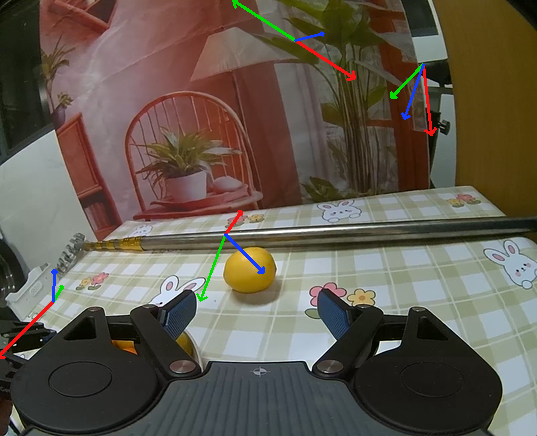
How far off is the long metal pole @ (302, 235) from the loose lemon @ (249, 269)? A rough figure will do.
Approximately 11 centimetres.
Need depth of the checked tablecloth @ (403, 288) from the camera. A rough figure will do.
Roughly 24 centimetres from the viewpoint.
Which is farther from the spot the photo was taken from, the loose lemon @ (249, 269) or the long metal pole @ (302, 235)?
That would be the long metal pole.
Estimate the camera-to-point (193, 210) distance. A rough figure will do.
Depth: 78 centimetres.
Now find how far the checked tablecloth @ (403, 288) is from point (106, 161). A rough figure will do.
It comes to 89 centimetres.
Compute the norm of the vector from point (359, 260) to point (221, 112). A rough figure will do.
~52 centimetres
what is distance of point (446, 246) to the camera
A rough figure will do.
Roughly 27 centimetres from the viewpoint.
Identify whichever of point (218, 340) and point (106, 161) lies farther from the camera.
Point (106, 161) sits farther back.
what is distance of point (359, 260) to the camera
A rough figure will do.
30 centimetres.
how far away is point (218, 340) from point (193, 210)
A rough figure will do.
roughly 59 centimetres
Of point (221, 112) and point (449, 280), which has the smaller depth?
Point (449, 280) is the nearer one.
